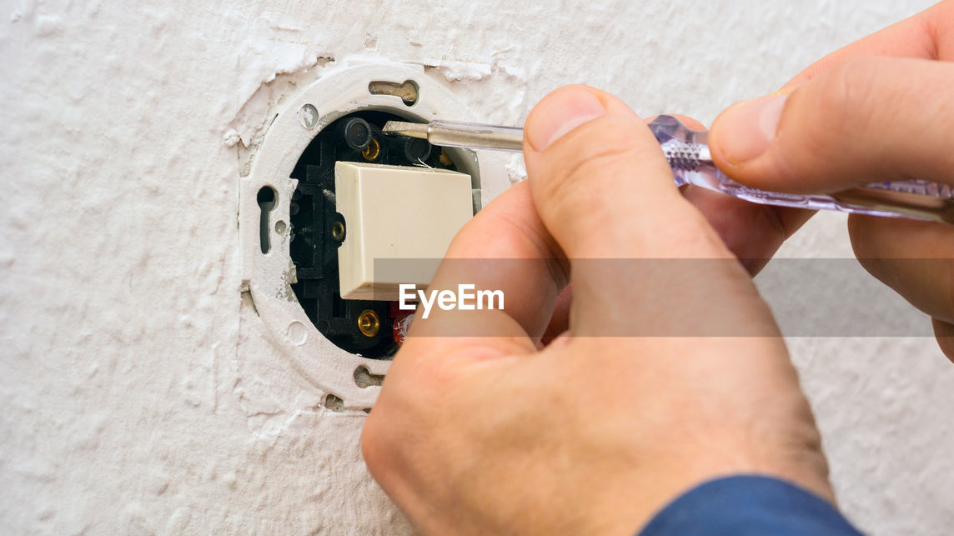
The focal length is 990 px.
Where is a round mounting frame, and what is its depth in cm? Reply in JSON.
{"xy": [277, 225], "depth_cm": 20.1}
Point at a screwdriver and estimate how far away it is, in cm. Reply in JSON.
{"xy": [707, 174], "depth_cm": 18.8}
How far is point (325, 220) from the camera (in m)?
0.207
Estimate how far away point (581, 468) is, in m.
0.145
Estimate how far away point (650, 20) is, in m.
0.248
